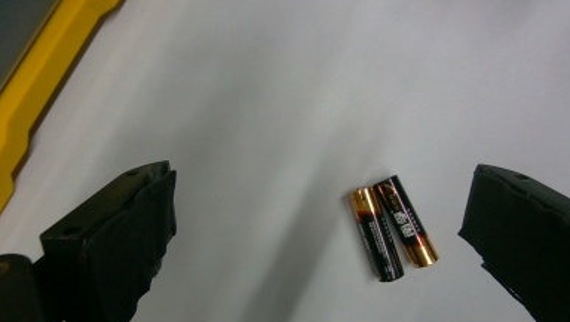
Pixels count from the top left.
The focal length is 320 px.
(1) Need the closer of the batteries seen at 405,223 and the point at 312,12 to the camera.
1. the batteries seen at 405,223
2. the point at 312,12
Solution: 1.
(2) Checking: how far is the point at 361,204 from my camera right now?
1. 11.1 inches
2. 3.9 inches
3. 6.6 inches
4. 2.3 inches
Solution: 3.
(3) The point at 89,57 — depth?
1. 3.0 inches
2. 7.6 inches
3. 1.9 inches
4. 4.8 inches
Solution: 2.
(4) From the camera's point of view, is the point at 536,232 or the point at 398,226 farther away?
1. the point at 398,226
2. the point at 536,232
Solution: 1.
